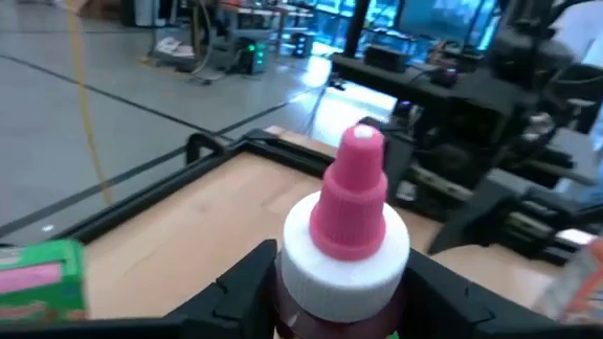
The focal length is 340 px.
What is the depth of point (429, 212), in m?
0.577
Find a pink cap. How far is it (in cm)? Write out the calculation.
Position in the image: (345, 216)
Edges: (345, 260), (352, 128)
Apparent size = sqrt((352 - 345)^2 + (260 - 128)^2) = 132 px
True size: about 2.8 cm
Distance = focal length * true size / apparent size = 340 * 2.8 / 132 = 7.2 cm
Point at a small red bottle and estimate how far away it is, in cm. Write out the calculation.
Position in the image: (341, 262)
Edges: (284, 246), (407, 255)
Apparent size = sqrt((407 - 284)^2 + (255 - 246)^2) = 123 px
True size: about 2.7 cm
Distance = focal length * true size / apparent size = 340 * 2.7 / 123 = 7.5 cm
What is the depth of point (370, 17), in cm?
104.5
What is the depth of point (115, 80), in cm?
338.9
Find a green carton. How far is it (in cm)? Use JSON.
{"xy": [22, 281], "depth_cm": 17.9}
